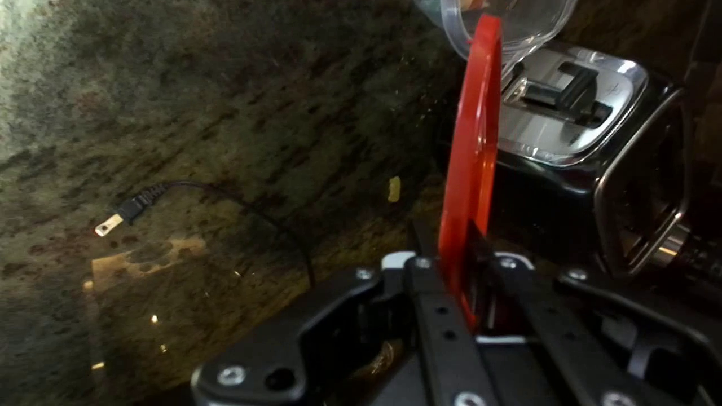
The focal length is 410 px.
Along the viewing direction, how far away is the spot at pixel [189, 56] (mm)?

approx. 297mm

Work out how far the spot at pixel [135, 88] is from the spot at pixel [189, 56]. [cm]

approx. 4.4cm

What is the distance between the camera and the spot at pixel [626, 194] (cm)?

approx. 37.2cm

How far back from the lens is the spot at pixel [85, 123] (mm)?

approx. 280mm

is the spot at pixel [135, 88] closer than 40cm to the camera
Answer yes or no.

yes

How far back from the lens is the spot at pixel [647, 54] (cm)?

approx. 64.1cm

